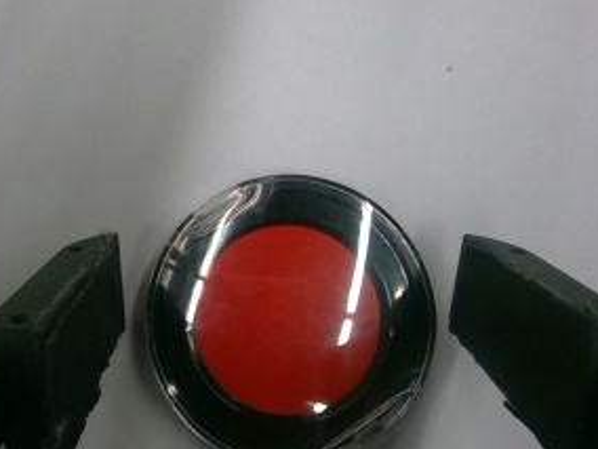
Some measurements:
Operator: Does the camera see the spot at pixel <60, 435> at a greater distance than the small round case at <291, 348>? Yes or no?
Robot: no
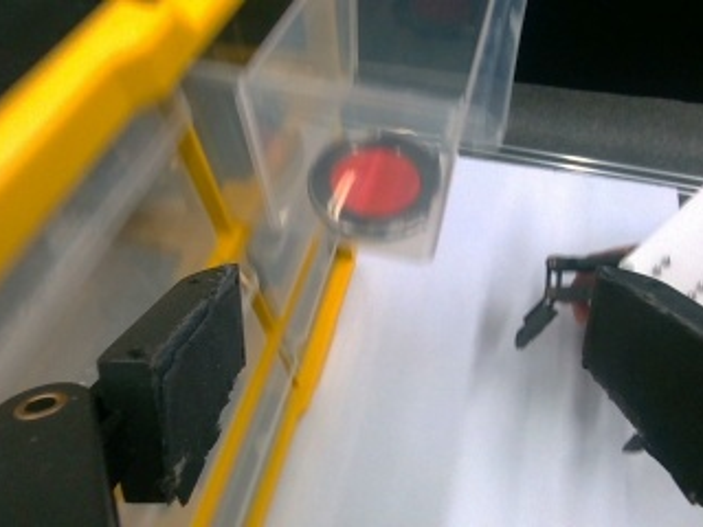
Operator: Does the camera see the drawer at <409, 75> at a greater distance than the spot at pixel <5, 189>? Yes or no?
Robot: yes
